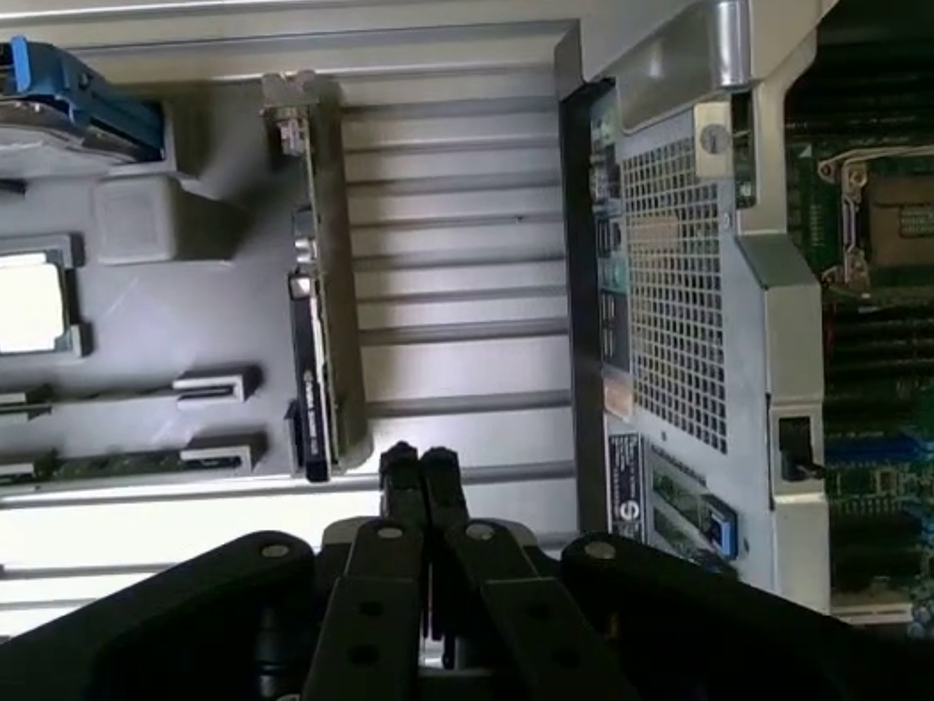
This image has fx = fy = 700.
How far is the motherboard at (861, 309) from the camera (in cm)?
35.8
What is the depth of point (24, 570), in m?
0.382
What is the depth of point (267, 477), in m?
0.378
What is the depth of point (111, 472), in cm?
35.9
